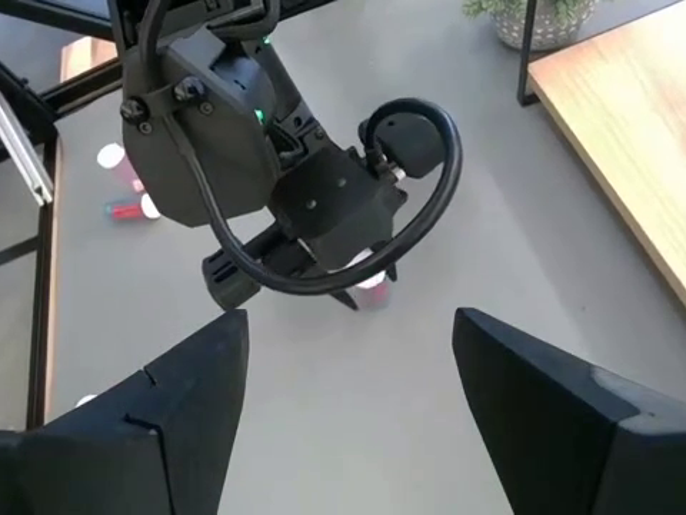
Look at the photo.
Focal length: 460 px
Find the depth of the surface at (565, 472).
Roughly 3 inches.
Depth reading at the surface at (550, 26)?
Roughly 16 inches.
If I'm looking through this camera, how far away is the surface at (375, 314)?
Roughly 15 inches.
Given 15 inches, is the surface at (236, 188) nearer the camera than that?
Yes.
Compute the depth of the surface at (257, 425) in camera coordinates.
Roughly 15 inches.
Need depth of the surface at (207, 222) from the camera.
Roughly 8 inches.
